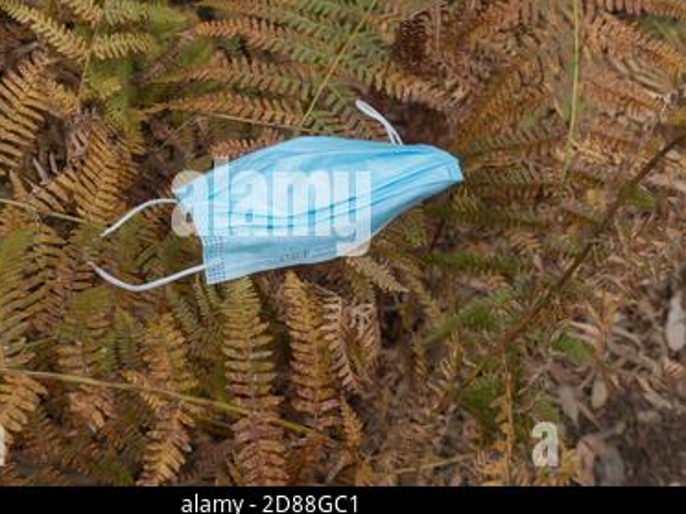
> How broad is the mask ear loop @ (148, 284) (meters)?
0.052 m
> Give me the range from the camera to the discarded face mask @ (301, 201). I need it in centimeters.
92.2 cm
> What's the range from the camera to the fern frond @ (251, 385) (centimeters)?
85.1 cm
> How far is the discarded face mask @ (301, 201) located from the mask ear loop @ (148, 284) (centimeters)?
11.1 cm
